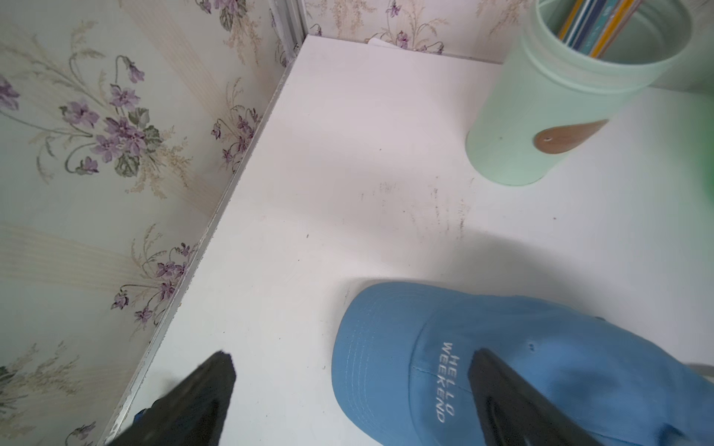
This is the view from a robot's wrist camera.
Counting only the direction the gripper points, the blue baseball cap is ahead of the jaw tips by 9 cm.
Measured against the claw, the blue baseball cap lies right.
